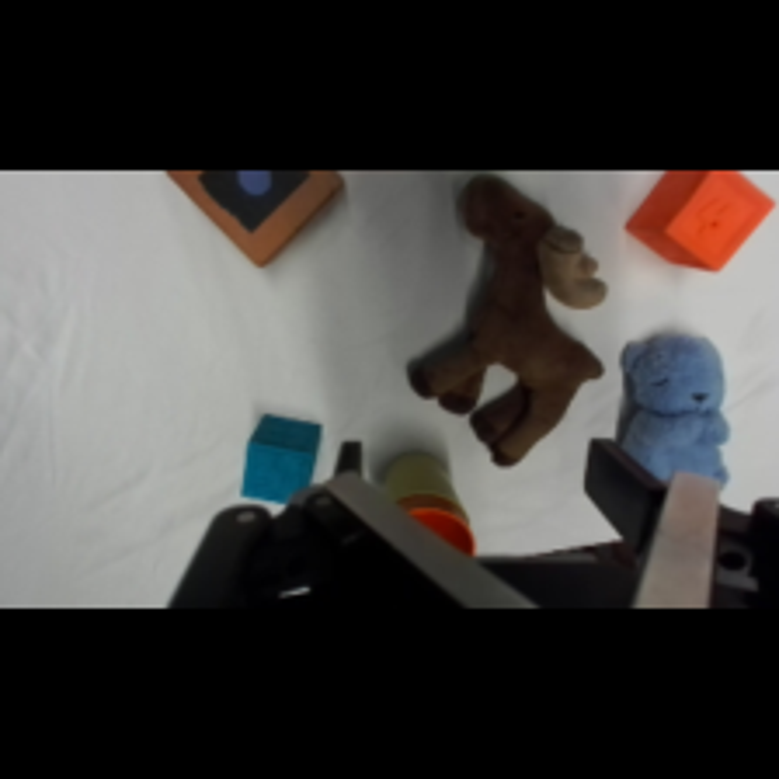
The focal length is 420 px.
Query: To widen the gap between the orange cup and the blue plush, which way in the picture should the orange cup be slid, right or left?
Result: left
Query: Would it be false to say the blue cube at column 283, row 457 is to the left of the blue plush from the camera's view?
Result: no
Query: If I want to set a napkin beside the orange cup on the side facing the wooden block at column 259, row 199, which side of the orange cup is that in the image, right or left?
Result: left
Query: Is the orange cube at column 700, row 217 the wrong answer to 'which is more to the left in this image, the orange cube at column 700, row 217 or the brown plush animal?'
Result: yes
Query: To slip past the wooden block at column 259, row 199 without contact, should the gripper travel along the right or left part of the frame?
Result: right
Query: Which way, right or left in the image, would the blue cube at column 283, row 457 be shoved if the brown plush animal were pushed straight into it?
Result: left
